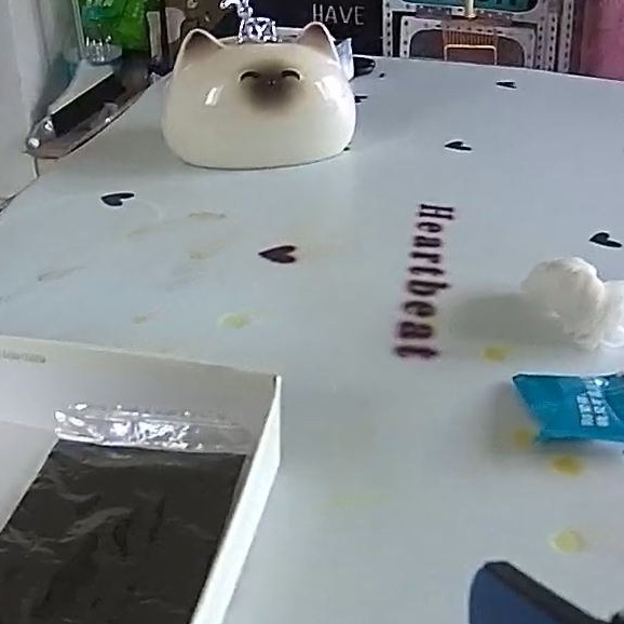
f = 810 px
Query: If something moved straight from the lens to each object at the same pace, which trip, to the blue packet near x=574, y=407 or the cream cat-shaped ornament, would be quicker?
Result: the blue packet
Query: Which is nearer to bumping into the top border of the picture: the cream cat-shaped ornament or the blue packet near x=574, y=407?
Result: the cream cat-shaped ornament
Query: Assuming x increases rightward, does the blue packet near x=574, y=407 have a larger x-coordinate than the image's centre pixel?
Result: yes
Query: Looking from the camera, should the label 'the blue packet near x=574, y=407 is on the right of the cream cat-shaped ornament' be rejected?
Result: no
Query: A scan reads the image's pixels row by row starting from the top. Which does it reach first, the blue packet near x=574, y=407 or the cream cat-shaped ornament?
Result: the cream cat-shaped ornament
